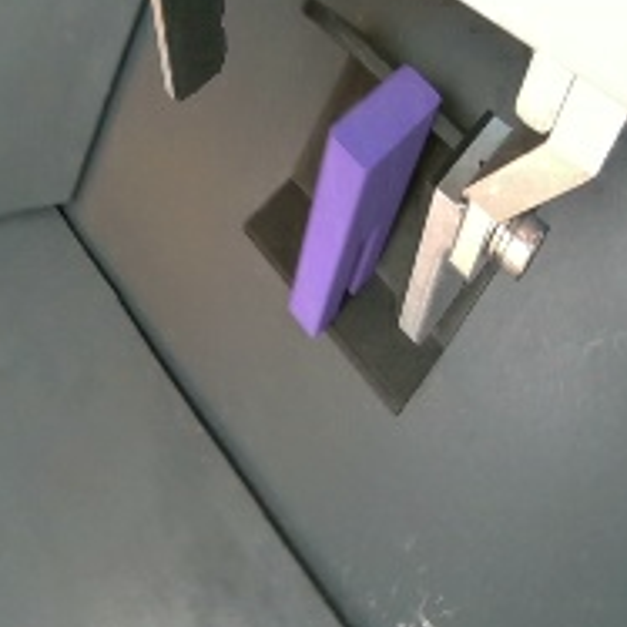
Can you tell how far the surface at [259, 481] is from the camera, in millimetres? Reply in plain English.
The surface at [259, 481] is at a depth of 369 millimeters.

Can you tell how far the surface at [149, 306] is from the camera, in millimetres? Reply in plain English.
The surface at [149, 306] is at a depth of 396 millimeters.

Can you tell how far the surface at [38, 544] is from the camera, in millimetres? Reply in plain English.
The surface at [38, 544] is at a depth of 340 millimeters.

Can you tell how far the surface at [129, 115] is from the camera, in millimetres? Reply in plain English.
The surface at [129, 115] is at a depth of 382 millimeters.

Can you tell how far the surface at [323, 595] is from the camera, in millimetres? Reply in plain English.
The surface at [323, 595] is at a depth of 350 millimeters.

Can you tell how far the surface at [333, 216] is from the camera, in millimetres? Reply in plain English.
The surface at [333, 216] is at a depth of 222 millimeters.

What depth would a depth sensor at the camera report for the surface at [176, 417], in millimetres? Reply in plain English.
Along the camera's viewing axis, the surface at [176, 417] is 374 millimeters out.

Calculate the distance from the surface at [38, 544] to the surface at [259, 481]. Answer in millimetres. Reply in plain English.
Taking depth into account, the surface at [38, 544] and the surface at [259, 481] are 151 millimeters apart.

